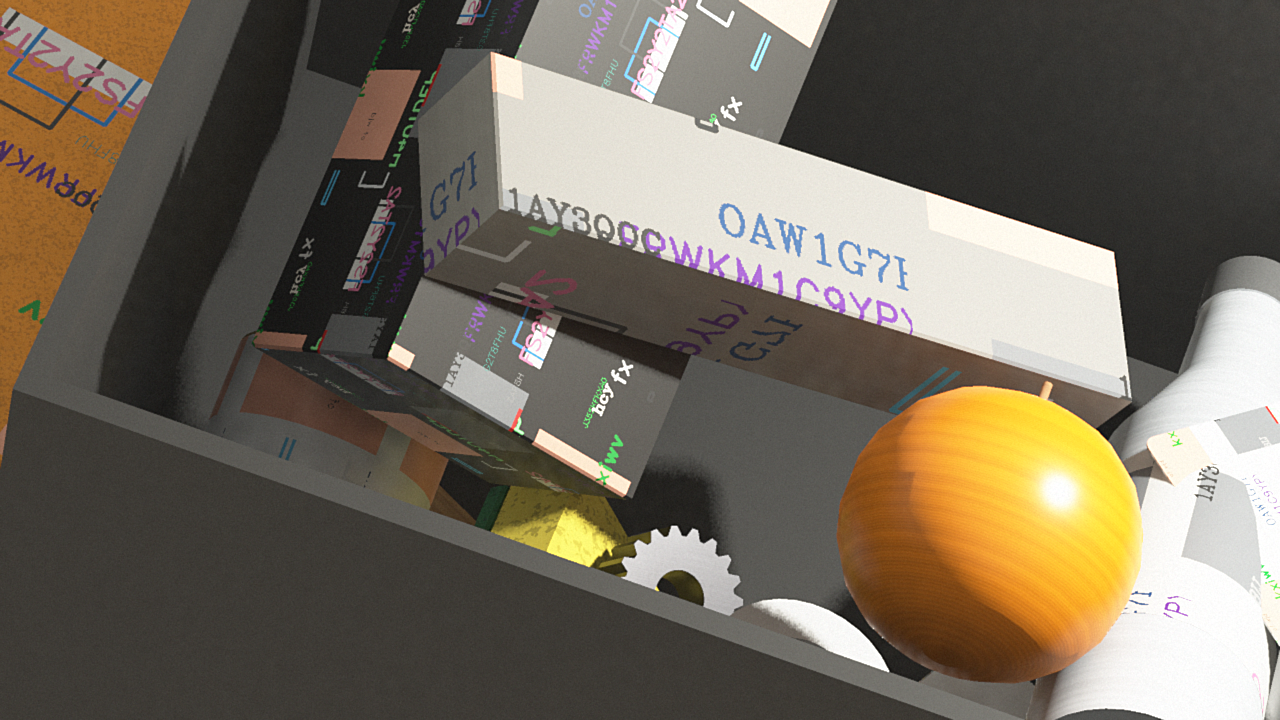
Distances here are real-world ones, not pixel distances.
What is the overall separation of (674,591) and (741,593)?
0.065ft

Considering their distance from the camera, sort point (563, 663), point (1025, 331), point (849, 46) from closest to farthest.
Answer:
point (563, 663) < point (1025, 331) < point (849, 46)

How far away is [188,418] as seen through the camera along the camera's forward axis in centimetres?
157.4

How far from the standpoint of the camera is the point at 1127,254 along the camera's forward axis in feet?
5.290

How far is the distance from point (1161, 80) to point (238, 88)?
0.872 feet

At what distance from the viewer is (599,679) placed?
4.369 feet

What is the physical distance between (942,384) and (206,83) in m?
0.211

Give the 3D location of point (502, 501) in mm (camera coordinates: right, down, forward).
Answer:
(-38, 39, 1509)

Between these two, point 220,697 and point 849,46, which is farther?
point 849,46

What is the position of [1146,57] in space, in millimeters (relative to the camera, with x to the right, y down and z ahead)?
(145, -86, 1543)

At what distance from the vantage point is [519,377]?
4.588 ft

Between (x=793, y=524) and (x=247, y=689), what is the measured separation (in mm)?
258

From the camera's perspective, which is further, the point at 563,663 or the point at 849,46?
the point at 849,46

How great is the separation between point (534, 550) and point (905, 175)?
339mm

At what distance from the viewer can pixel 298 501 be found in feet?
4.296

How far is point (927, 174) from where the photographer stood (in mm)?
1610

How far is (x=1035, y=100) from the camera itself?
1.571 m

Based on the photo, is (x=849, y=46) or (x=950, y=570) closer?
(x=950, y=570)

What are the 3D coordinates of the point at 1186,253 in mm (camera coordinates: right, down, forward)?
(162, -32, 1604)

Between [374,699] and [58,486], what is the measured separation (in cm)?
10.0

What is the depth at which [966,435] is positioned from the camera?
136.4 centimetres

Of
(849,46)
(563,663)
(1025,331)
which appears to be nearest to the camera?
(563,663)

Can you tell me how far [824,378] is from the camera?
1433mm
